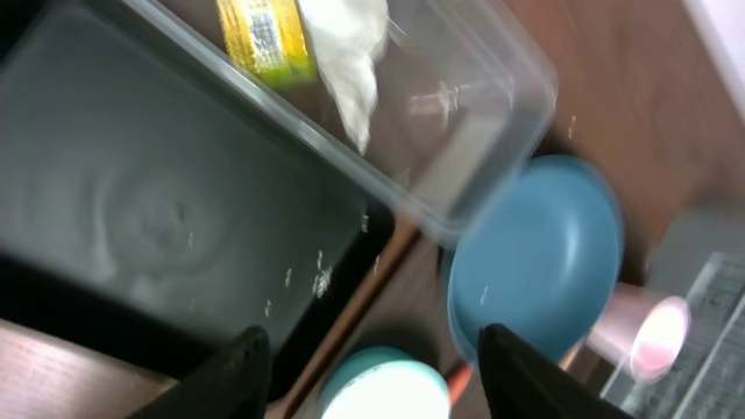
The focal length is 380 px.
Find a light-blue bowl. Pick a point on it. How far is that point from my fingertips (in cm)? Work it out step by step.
Where the fingertips would meet: at (371, 343), depth ≈ 9.5 cm
Light-blue bowl: at (537, 262), depth ≈ 40.1 cm
Forward = object depth - fingertip depth = 40.1 - 9.5 = 30.6 cm
Right of the fingertips ≈ 17.3 cm
Down from the fingertips ≈ 2.2 cm
Straight-line distance = √(forward² + right² + down²) = √(30.6² + 17.3² + 2.2²) = 35.2 cm
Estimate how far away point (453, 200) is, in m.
0.276
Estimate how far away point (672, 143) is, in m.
0.457
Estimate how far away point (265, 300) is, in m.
0.304
